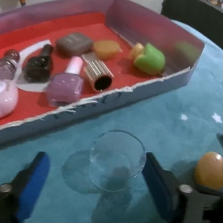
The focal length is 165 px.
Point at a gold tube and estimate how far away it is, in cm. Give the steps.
Position in the image: (97, 72)
Opposite edges: (86, 76), (105, 65)
Apparent span = √((105 − 86)² + (76 − 65)²) = 22 px
True span ≈ 2.5 cm
Distance from the camera = focal length × true span ÷ apparent span = 165 × 2.5 ÷ 22 = 18.8 cm
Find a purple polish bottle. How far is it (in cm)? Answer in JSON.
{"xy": [66, 83], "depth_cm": 16.3}
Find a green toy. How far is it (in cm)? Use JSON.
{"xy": [148, 58], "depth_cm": 18.8}
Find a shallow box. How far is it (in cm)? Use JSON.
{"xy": [69, 112], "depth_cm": 12.7}
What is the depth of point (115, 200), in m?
0.115
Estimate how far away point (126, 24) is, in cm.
28.3
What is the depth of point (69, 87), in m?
0.161
